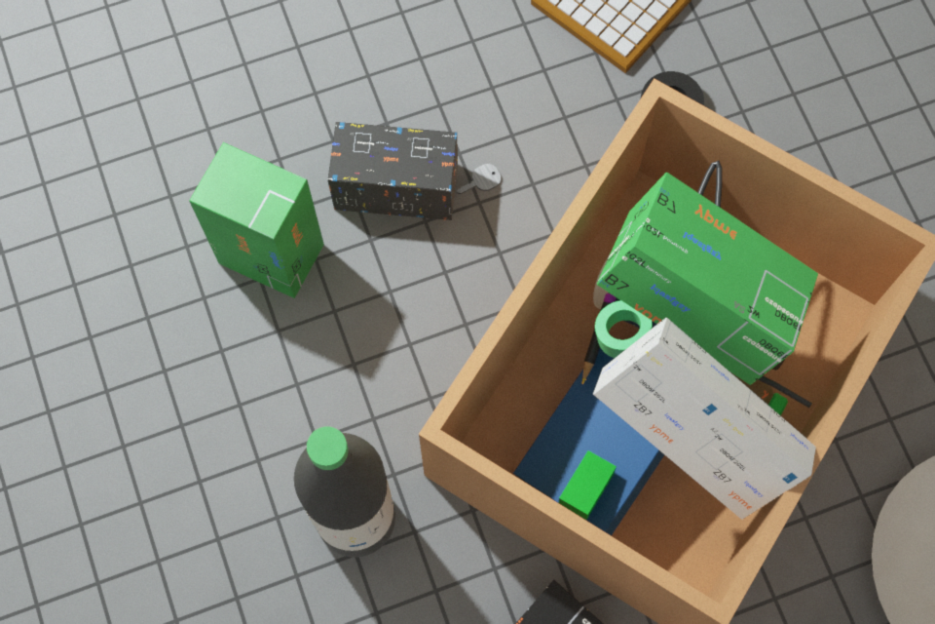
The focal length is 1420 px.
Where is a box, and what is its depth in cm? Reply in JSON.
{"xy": [710, 279], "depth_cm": 119.7}
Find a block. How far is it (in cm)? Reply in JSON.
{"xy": [586, 485], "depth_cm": 127.8}
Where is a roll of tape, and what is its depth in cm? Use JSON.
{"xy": [614, 316], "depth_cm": 130.7}
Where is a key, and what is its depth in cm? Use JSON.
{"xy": [483, 178], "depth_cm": 146.6}
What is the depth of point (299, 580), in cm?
134.0
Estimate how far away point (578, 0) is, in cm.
151.7
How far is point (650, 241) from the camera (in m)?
1.19
